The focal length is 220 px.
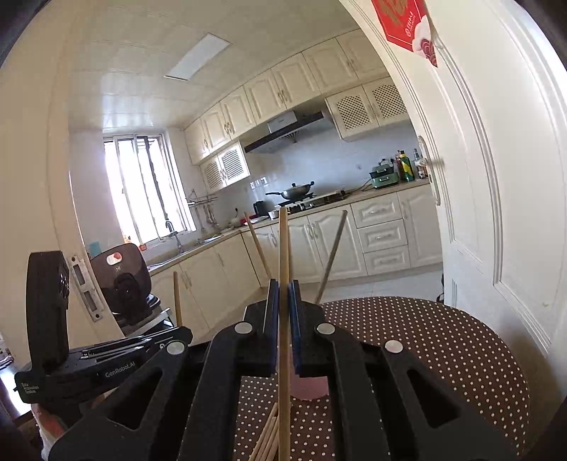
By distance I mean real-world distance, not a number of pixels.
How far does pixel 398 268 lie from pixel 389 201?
572 mm

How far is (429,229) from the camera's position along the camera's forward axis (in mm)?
1430

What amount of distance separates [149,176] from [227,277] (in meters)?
1.440

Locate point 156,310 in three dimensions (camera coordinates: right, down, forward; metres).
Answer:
(-0.557, 0.345, 0.805)

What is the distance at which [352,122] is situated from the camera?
1.694 meters

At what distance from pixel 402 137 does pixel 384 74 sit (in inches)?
24.80

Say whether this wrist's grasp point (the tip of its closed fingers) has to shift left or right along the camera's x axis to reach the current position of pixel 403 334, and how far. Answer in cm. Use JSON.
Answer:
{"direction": "right", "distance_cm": 19.0}

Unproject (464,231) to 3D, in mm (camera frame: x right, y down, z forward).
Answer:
(505, -2, 461)

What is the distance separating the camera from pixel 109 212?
155.0 cm

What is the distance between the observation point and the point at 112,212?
1.574 metres

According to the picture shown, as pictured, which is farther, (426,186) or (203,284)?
(203,284)

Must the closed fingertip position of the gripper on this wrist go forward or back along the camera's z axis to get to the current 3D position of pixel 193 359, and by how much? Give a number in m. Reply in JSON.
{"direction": "back", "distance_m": 0.065}

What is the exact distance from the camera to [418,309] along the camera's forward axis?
322 mm

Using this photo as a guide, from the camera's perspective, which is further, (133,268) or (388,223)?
(388,223)

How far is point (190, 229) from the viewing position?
7.890 ft

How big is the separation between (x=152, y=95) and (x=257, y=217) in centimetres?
175.8

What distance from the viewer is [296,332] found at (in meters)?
0.079

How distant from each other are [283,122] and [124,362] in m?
2.133

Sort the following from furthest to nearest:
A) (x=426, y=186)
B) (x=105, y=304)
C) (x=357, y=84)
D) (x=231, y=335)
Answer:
(x=357, y=84) → (x=426, y=186) → (x=105, y=304) → (x=231, y=335)

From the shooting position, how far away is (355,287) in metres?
1.814

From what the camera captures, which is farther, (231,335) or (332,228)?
(332,228)

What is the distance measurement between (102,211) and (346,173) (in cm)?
238.9

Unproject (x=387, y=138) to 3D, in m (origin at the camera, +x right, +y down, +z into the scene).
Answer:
(0.994, -0.892, 1.787)

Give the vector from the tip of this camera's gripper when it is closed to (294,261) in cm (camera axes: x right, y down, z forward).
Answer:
(10.6, 24.1, 194.5)

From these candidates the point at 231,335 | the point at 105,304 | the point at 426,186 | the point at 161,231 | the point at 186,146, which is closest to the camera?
the point at 231,335

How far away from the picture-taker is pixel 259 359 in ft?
0.214

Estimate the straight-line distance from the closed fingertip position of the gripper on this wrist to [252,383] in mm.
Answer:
260
